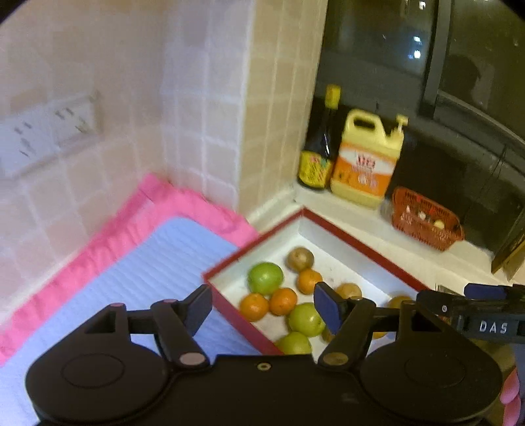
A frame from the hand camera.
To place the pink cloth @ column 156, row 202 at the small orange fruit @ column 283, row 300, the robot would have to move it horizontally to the right in the image.
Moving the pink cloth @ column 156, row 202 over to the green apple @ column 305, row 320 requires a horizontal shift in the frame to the right.
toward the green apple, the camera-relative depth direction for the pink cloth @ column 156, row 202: closer
